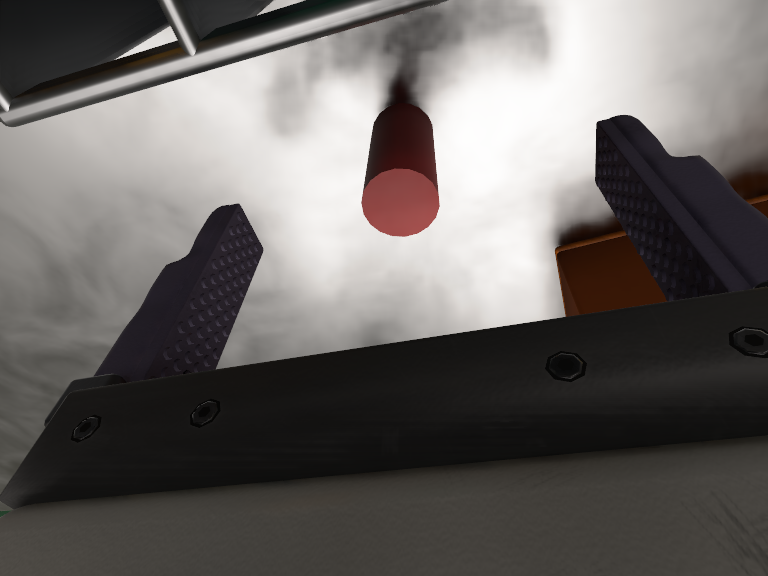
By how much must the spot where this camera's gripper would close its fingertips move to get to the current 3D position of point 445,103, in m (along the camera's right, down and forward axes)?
(0.015, -0.041, 0.033)

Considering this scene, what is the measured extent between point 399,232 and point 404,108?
2.16 inches

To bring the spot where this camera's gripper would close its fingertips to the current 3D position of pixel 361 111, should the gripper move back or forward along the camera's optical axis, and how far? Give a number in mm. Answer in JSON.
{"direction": "forward", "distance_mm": 37}

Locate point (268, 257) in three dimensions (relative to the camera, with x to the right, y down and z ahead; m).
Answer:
(-0.058, -0.015, 0.236)

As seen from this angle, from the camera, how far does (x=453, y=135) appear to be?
0.626ft

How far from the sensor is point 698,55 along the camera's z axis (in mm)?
168

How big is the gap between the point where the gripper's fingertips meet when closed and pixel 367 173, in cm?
1.6

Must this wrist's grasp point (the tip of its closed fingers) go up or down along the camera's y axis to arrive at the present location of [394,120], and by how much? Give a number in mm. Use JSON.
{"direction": "up", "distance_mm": 31}

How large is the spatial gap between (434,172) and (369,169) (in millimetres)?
21

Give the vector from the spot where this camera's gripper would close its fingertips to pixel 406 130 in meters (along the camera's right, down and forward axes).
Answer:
(-0.001, -0.024, 0.014)

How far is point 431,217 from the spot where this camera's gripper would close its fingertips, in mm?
11

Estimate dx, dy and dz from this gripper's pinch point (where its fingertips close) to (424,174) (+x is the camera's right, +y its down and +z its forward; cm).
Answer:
(0.4, -0.4, -0.6)

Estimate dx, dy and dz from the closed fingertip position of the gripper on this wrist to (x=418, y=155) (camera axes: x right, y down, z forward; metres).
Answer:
(0.003, -0.012, 0.002)

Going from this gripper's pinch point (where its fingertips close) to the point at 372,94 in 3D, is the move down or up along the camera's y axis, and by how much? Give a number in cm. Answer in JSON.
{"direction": "up", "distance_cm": 4.4}

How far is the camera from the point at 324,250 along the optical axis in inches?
9.13

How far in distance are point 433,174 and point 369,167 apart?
0.02 m

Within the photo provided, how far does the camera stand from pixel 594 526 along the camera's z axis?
44 mm

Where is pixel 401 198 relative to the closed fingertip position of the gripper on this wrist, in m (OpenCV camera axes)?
(-0.003, 0.002, -0.001)

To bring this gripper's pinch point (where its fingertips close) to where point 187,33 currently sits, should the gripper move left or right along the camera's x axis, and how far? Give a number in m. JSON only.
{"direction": "left", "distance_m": 0.042}

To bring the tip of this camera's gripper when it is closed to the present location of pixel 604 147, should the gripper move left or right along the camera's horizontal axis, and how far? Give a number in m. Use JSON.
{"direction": "right", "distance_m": 0.052}
